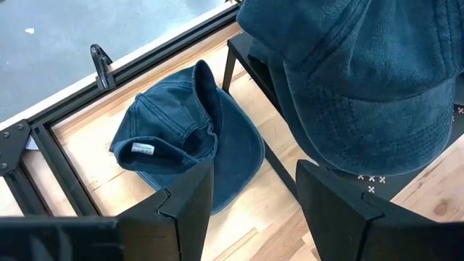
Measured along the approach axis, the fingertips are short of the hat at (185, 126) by 233 millimeters.
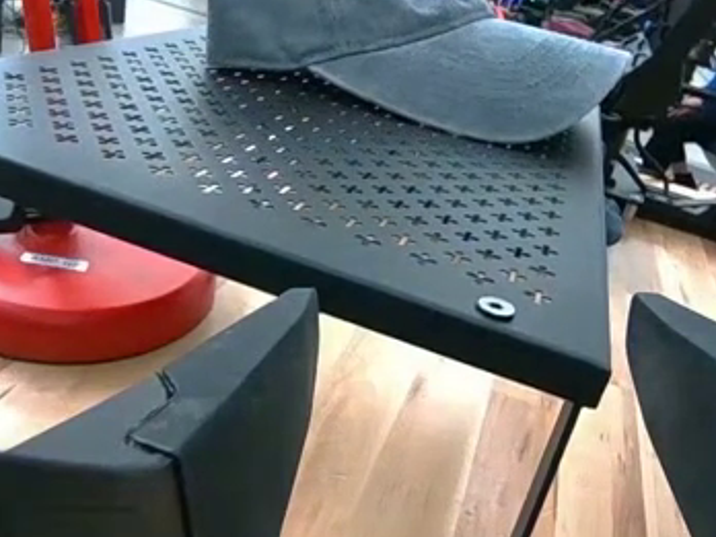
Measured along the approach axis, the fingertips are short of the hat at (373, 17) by 221 millimeters.
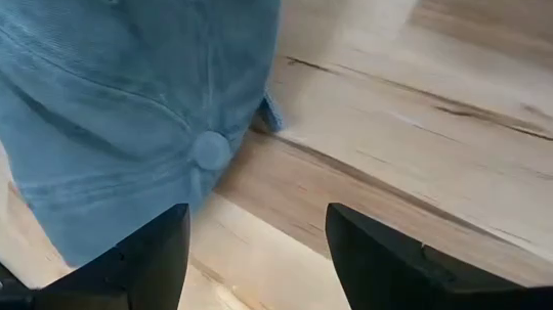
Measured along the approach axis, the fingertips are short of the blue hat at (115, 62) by 37 millimeters.
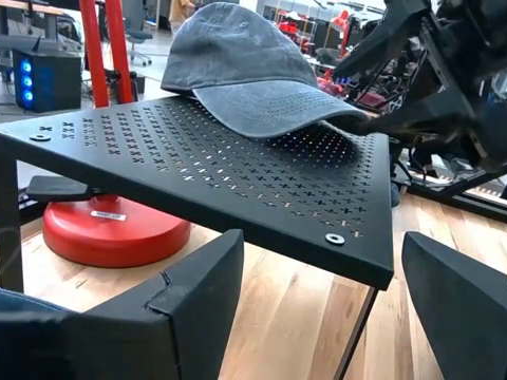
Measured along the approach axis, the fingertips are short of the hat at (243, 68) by 247 millimeters.
